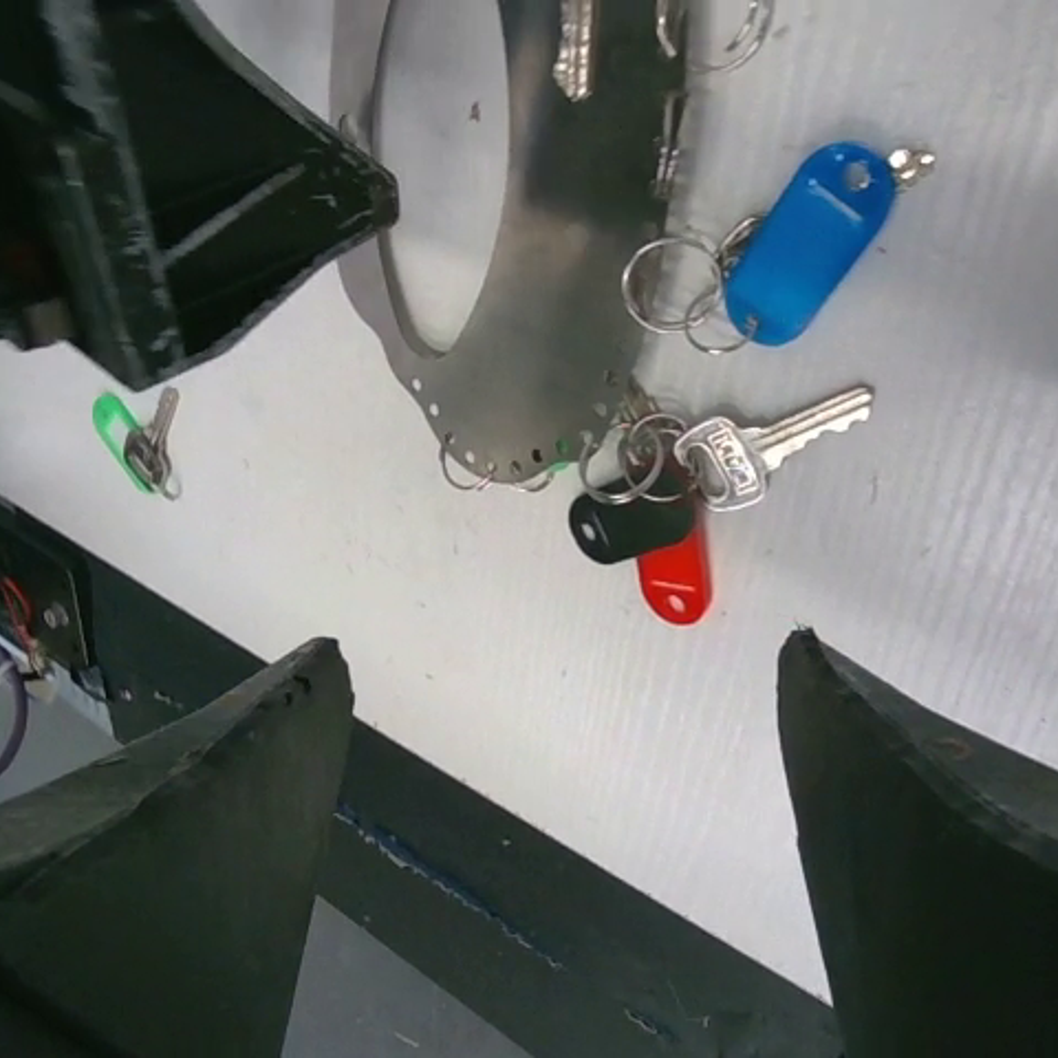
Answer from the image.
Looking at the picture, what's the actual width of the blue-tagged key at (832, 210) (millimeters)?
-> 21 millimeters.
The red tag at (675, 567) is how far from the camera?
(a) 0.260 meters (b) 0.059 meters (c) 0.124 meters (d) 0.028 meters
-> (a) 0.260 meters
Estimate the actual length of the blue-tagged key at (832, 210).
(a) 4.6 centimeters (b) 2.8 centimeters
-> (a) 4.6 centimeters
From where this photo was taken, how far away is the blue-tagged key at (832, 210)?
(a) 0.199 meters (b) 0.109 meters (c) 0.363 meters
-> (a) 0.199 meters
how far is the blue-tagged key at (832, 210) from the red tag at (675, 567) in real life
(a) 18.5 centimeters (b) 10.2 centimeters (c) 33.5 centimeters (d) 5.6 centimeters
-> (b) 10.2 centimeters
